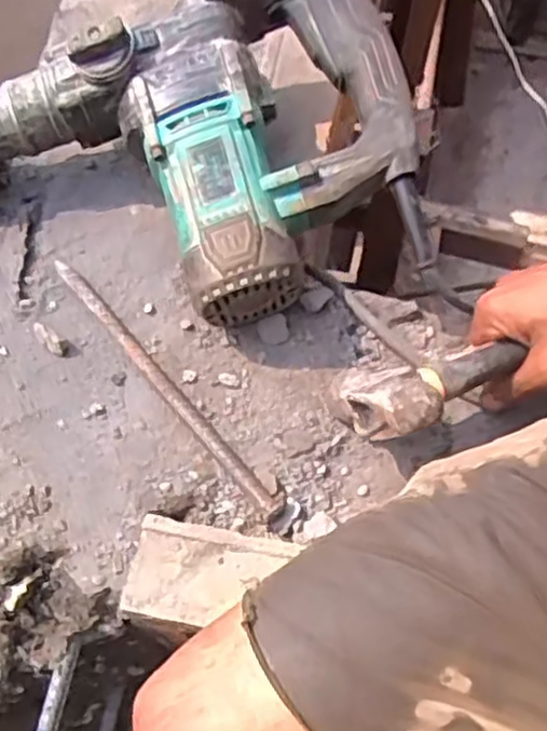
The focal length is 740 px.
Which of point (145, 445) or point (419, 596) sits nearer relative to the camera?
point (419, 596)

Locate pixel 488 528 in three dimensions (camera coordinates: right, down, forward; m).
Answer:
(0.110, 0.086, 0.389)

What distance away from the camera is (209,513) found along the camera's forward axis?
518 mm

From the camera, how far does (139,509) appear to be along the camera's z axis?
0.51 metres

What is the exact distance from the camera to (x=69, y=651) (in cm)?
48.9

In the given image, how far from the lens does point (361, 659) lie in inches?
14.70

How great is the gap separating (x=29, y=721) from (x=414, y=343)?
1.472ft

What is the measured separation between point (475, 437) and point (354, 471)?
0.288 feet

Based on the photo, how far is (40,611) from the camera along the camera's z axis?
1.608 ft

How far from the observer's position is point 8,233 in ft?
2.03

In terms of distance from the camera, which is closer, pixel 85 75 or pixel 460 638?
pixel 460 638

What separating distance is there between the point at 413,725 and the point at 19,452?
32.7 centimetres

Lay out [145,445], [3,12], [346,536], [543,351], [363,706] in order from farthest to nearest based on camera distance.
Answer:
[3,12]
[145,445]
[543,351]
[346,536]
[363,706]

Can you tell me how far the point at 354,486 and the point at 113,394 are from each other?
192 millimetres

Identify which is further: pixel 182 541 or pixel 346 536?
pixel 182 541

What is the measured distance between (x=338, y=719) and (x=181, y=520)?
0.19 metres

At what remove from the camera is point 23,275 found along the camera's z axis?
0.60m

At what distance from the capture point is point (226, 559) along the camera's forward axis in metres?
0.48

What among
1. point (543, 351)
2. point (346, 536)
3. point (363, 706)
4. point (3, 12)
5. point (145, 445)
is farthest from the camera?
point (3, 12)

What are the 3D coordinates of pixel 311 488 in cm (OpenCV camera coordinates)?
(2.6, 8.9, 52.4)

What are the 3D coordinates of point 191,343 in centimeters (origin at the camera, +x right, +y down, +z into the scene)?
(-6.5, -1.4, 57.6)

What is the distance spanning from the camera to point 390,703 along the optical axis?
36.8 centimetres

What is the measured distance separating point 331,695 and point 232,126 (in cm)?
37.4
